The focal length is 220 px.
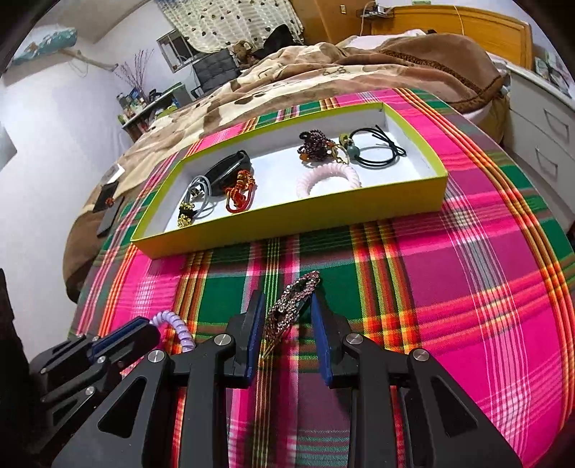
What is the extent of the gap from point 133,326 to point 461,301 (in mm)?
210

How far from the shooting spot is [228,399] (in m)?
0.104

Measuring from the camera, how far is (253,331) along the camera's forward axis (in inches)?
3.43

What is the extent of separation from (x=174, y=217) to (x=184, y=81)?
2680 mm

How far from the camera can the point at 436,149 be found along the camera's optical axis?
0.572 ft

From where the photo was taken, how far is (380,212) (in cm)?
14.0

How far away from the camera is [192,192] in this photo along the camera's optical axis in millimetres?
246

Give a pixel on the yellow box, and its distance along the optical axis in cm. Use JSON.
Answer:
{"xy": [288, 220], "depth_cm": 15.2}

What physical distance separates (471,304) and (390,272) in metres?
0.058

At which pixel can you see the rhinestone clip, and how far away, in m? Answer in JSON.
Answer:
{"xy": [291, 302], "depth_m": 0.122}

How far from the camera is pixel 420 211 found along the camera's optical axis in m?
0.136

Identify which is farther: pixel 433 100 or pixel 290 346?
pixel 433 100

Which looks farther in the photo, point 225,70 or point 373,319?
point 225,70

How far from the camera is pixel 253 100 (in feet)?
2.142

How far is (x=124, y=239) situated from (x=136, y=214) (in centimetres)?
5.2

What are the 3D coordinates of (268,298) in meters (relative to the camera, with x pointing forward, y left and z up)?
(0.140, 0.011, -0.037)

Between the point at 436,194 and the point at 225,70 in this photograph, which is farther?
the point at 225,70

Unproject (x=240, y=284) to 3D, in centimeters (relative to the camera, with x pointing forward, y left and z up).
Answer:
(15.4, 3.2, -3.1)

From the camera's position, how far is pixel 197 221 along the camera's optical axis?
0.715 ft
